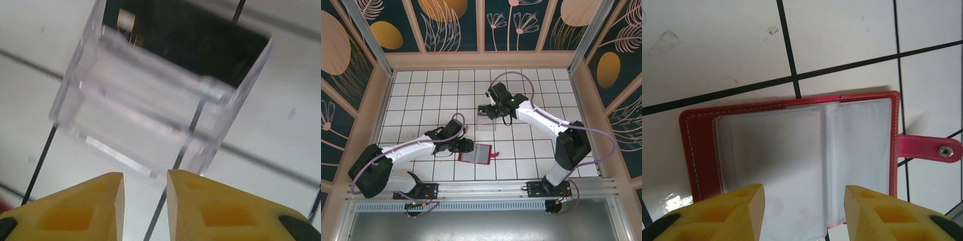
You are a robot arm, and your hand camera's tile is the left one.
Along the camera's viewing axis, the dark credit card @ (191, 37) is 0.172 m out.
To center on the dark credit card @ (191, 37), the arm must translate right.
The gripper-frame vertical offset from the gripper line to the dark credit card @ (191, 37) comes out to 0.016 m up.
